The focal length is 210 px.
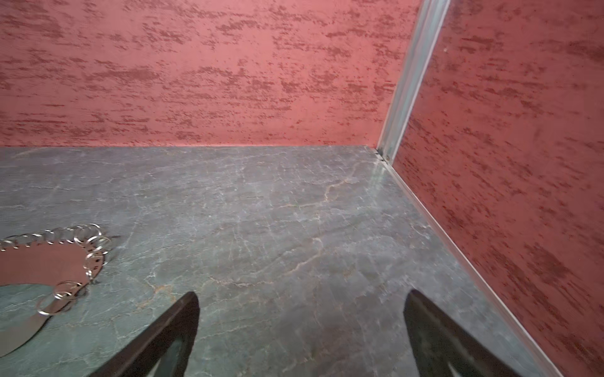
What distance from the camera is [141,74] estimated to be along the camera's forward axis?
1.259 ft

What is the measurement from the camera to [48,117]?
40.8 cm

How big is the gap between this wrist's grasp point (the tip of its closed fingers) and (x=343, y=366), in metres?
0.137

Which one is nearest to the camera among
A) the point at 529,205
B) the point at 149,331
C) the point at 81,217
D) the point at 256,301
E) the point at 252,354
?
the point at 149,331

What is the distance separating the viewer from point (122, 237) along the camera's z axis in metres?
0.265

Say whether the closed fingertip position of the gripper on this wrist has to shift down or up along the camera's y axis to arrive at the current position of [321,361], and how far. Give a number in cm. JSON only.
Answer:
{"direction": "down", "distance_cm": 9.5}

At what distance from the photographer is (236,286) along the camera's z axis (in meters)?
0.228

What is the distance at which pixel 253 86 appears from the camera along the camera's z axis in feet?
1.375

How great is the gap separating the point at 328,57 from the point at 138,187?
1.300 feet

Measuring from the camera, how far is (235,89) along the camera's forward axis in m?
0.418

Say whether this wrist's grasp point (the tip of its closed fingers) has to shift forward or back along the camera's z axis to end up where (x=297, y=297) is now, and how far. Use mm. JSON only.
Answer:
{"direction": "forward", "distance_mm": 129}

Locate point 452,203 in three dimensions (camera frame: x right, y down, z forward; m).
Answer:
(0.263, 0.034, 0.362)

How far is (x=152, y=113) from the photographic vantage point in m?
0.425

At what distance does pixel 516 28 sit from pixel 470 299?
0.315 meters

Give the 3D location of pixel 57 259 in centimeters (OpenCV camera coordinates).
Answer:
(-27.0, 8.0, 23.7)

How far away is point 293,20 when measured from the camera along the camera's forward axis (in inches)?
14.55

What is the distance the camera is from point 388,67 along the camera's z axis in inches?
17.17

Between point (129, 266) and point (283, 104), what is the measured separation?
0.357 meters

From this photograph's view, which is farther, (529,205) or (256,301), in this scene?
(529,205)

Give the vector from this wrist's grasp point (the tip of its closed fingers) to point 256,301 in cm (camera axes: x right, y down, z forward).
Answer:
(-4.2, 6.4, 12.3)

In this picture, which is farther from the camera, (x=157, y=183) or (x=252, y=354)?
(x=157, y=183)

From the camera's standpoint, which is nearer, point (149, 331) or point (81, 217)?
point (149, 331)

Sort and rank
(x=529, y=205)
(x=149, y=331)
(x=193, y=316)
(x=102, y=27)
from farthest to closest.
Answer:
(x=102, y=27) → (x=529, y=205) → (x=193, y=316) → (x=149, y=331)

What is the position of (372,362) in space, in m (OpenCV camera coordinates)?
(0.065, 0.148, 0.186)

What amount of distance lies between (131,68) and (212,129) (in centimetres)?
16.2

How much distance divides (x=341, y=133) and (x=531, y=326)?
41.1 centimetres

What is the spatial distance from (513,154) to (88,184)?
0.611m
